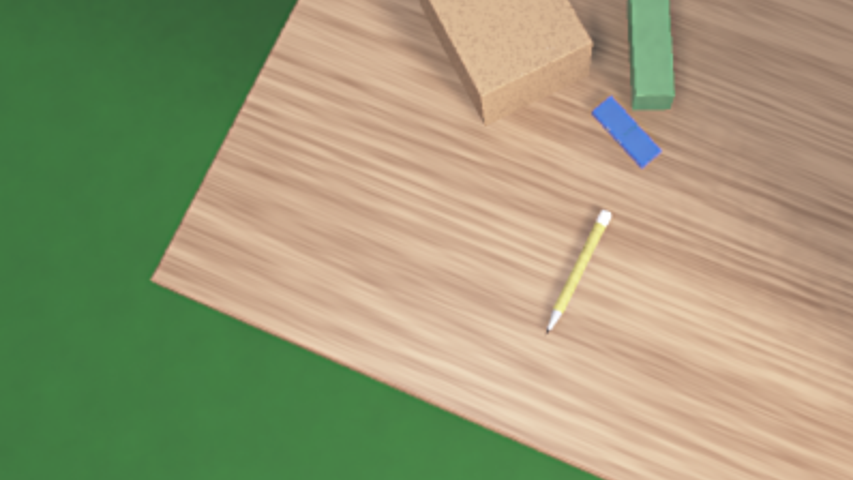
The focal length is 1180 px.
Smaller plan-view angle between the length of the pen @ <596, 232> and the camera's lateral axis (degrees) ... 62
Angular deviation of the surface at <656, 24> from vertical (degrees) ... 90
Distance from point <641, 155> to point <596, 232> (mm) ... 73
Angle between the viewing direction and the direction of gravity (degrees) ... 14
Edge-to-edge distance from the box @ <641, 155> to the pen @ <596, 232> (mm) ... 46
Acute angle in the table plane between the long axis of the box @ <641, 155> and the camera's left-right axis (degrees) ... 51
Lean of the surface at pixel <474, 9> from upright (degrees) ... 90
